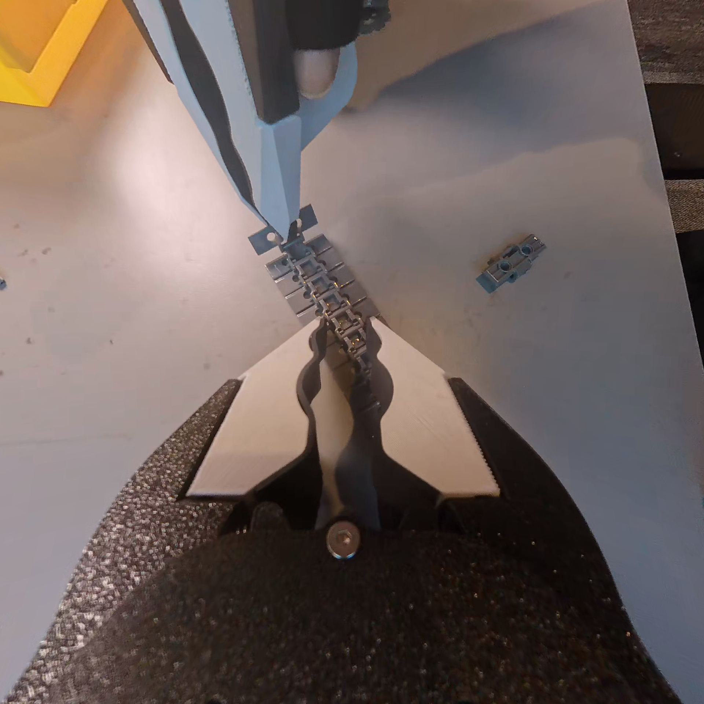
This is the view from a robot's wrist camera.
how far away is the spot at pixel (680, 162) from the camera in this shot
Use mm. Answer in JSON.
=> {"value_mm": 261}
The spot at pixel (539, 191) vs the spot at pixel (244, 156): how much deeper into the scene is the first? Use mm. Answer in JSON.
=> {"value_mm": 66}
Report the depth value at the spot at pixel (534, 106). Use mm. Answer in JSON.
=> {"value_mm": 195}
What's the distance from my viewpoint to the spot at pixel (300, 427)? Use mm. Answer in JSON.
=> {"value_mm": 78}
